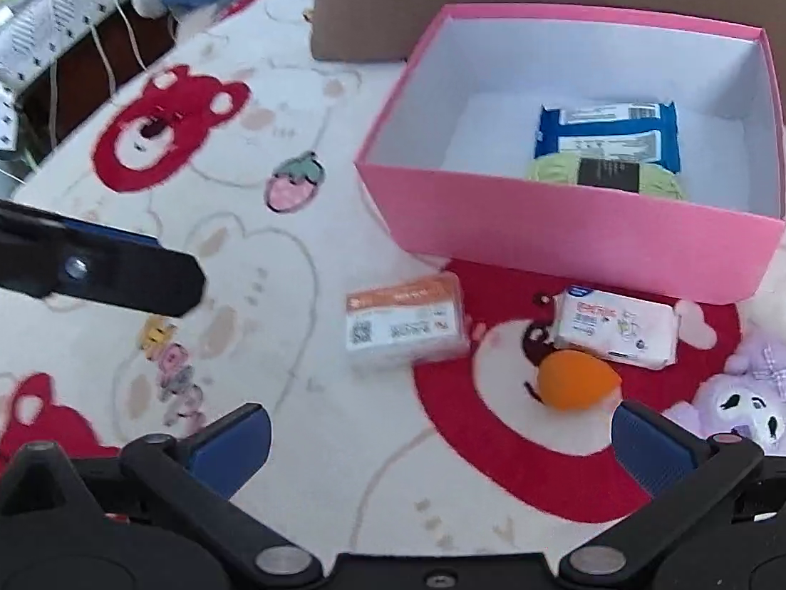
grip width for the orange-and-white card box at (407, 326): 2.2in.
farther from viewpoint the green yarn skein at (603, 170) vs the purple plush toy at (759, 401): The green yarn skein.
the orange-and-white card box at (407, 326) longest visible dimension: 3.3in.
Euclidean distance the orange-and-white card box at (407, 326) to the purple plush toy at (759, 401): 9.4in.
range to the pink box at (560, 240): 13.9in.
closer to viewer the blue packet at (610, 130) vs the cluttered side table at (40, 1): The blue packet.
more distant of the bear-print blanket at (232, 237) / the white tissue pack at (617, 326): The bear-print blanket.
